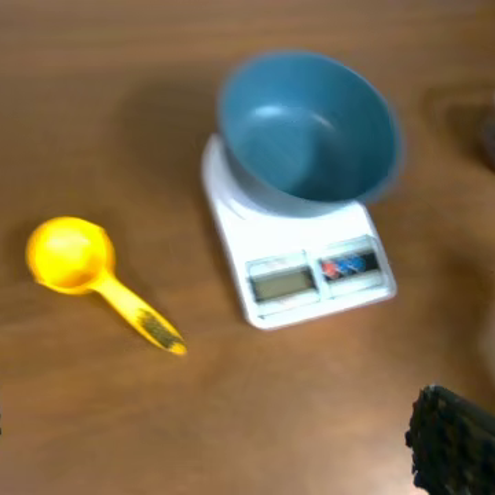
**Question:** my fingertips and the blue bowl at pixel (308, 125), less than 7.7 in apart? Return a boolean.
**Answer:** False

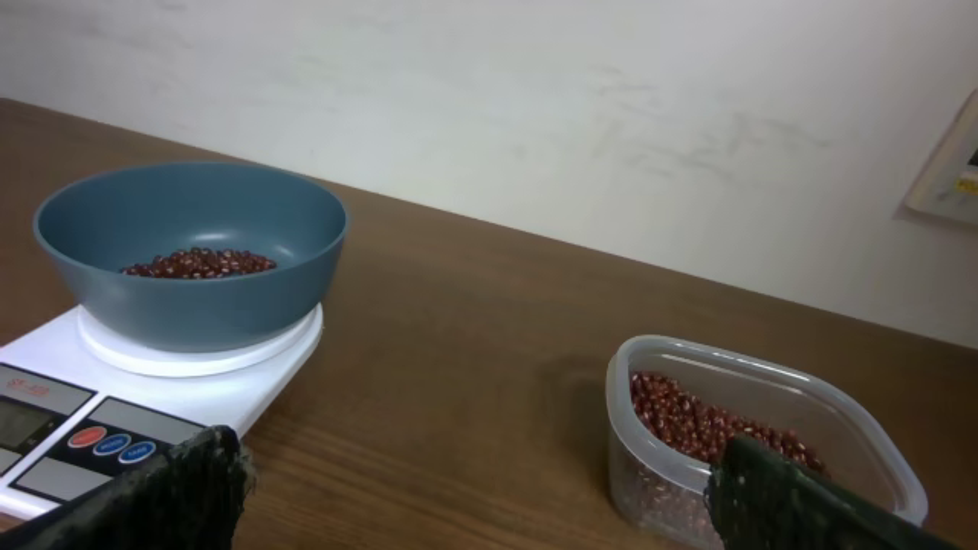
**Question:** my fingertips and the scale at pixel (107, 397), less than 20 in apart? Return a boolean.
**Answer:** True

